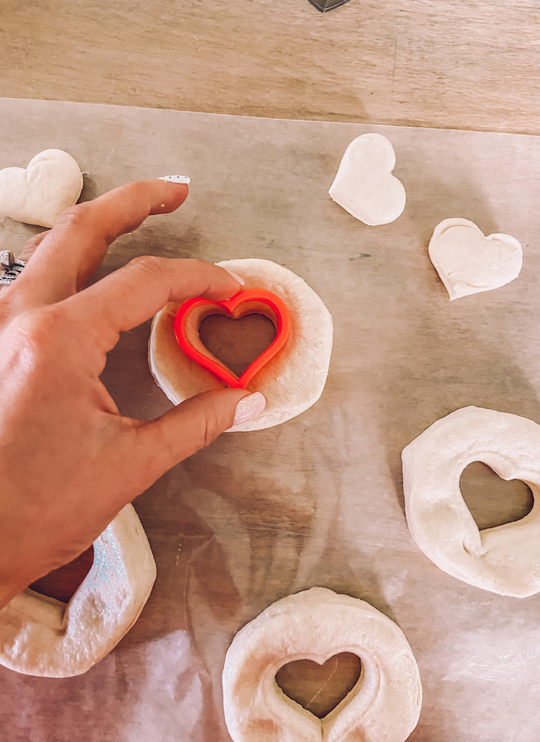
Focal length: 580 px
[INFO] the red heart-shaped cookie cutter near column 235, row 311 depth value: 24 centimetres.
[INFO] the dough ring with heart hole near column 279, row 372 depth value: 23 centimetres.
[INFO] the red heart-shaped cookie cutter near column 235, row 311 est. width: 5 centimetres.
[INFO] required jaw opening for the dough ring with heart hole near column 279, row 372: 7 centimetres.
